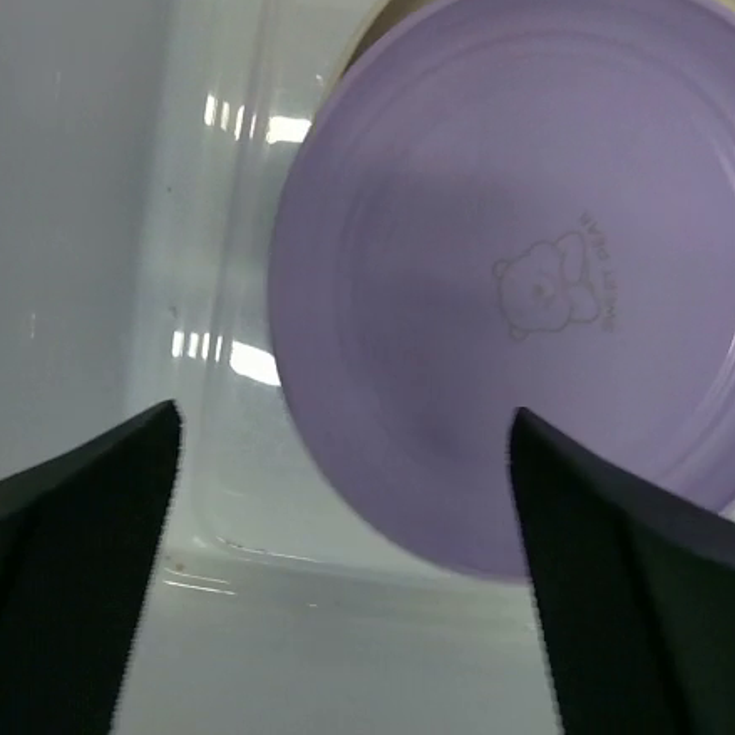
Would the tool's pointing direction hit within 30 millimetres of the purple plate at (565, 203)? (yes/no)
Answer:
no
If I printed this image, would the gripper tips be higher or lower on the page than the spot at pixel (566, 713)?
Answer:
higher
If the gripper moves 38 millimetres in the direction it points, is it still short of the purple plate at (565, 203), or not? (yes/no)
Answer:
yes
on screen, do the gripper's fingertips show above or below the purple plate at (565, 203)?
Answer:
below
